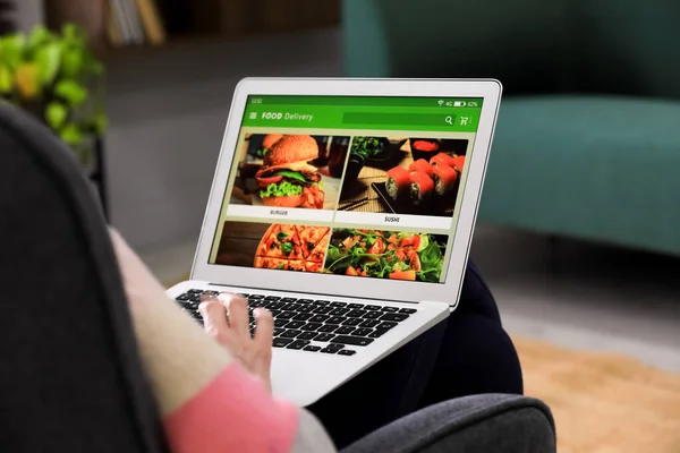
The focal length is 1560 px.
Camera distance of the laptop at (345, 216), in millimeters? 1853 mm.
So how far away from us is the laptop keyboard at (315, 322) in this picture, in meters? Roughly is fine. 1.73 m.
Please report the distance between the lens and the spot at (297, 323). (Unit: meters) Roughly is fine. 1.73 m.
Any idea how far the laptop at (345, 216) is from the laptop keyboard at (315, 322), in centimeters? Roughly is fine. 17 cm.
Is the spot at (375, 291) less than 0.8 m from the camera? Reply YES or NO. NO.
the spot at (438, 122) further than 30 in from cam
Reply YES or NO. YES.
